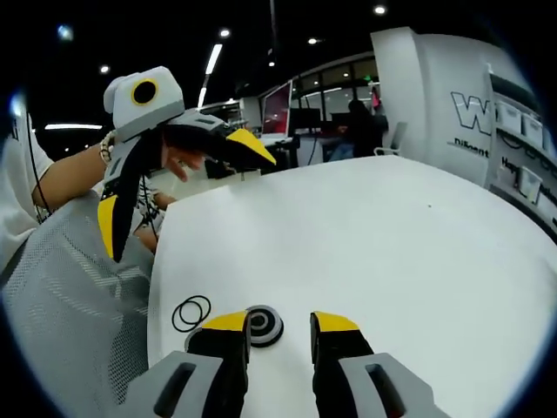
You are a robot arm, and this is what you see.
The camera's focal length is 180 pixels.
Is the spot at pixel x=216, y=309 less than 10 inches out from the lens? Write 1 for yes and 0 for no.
1
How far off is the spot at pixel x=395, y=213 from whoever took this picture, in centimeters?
33.1 centimeters.
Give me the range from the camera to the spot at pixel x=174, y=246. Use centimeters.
30.6 centimeters.
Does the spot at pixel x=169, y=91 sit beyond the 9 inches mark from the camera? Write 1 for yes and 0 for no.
0
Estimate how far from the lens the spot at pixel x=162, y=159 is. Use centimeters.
17.5 centimeters.
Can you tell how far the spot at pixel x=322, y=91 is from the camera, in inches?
119.0 inches.
